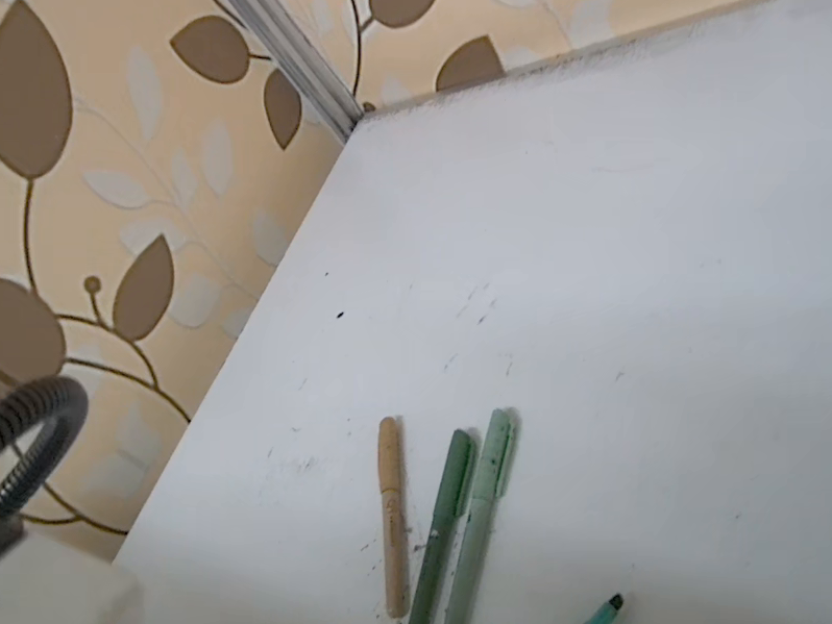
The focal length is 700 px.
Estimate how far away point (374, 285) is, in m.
0.637
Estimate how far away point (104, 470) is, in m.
0.721
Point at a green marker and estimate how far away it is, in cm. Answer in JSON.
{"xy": [495, 454], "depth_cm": 43.4}
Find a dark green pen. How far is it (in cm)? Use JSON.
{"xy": [447, 510], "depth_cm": 43.4}
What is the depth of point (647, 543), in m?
0.356
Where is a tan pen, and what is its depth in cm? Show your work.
Position in the image: (391, 428)
Endpoints: (388, 417), (397, 618)
Size in the image = √((397 - 388)² + (618 - 417)²) = 201 px
Actual size ≈ 13.5 cm
Depth = focal length · actual size / size in the image = 700 · 13.5 / 201 = 47.0 cm
